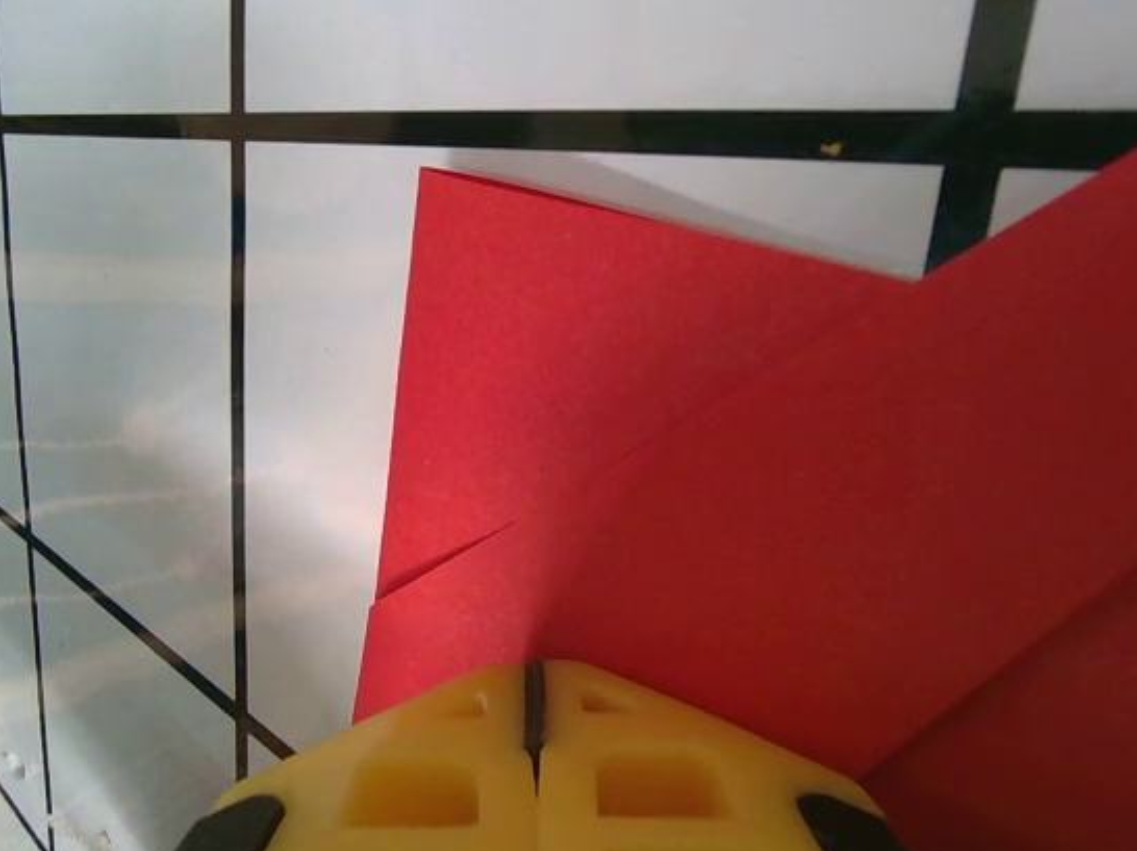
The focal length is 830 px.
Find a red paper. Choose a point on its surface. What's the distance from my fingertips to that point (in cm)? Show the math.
Where the fingertips would meet: at (538, 709), depth: about 9.3 cm
Red paper: at (842, 548), depth: about 6.7 cm
Forward = object depth - fingertip depth = 6.7 - 9.3 = -2.6 cm
Right of the fingertips: about 2.4 cm
Down from the fingertips: about -2.3 cm
Total distance = sqrt(forward^2 + right^2 + down^2) = sqrt((-2.6)^2 + 2.4^2 + (-2.3)^2) = 4.2 cm
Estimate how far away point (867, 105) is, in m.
0.064
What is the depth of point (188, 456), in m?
0.145
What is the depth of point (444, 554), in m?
0.100
